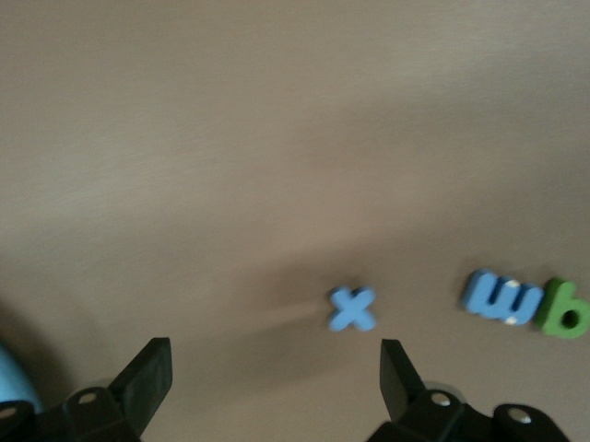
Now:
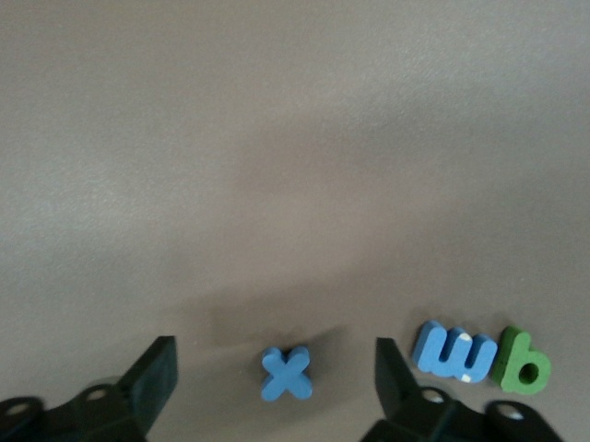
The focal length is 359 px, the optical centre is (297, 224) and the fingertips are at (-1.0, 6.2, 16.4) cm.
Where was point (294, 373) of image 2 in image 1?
[360, 307]
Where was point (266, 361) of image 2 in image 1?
[335, 297]
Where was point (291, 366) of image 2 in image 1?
[358, 301]
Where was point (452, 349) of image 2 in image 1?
[499, 294]
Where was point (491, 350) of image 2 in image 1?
[536, 296]
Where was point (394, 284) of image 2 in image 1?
[449, 235]
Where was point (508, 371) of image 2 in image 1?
[550, 316]
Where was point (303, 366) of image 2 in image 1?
[369, 301]
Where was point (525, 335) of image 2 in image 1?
[569, 285]
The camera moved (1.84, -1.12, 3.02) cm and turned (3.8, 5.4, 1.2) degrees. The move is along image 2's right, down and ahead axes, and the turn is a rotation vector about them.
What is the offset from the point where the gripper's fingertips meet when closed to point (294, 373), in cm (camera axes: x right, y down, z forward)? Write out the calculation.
Same point in image 1: (360, 307)
Lens distortion: small
Corrected for the turn = (360, 307) rotated by (-3.8, -5.4, -1.2) degrees = (328, 330)
Shift in y = 330 - 373 = -43 px
Pixels from centre = 330 - 224 = 106 px
Depth = (focal length * move down - pixels from centre * move ahead) / shift = (359 * (-1.12) - 106 * 3.02) / (-43) = (-402.08 - 320.12) / (-43) = -722.2 / (-43) = 16.8 cm
Right of the camera = (x - centre x) * depth / focal length = (294 - 297) * 16.8 / 359 = -0.1 cm
Down from the camera = (y - centre y) * depth / focal length = (373 - 224) * 16.8 / 359 = 7.0 cm
From the fingertips = (right, down, depth) - fingertips = (-0.1, 7.0, 16.8) - (-1.0, 6.2, 16.4) = (0.9, 0.8, 0.4) cm
Between the fingers? yes
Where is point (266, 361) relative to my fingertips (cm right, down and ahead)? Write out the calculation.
Same point in image 1: (335, 297)
Lens distortion: small
Corrected for the turn = (335, 297) rotated by (-3.8, -5.4, -1.2) degrees = (303, 321)
Shift in y = 321 - 361 = -40 px
Pixels from centre = 321 - 224 = 97 px
Depth = (focal length * move down - pixels from centre * move ahead) / shift = (359 * (-1.12) - 97 * 3.02) / (-40) = (-402.08 - 292.94) / (-40) = -695.02 / (-40) = 17.4 cm
Right of the camera = (x - centre x) * depth / focal length = (266 - 297) * 17.4 / 359 = -1.5 cm
Down from the camera = (y - centre y) * depth / focal length = (361 - 224) * 17.4 / 359 = 6.6 cm
From the fingertips = (right, down, depth) - fingertips = (-1.5, 6.6, 17.4) - (-1.0, 6.2, 16.4) = (-0.5, 0.4, 1.0) cm
Between the fingers? maybe
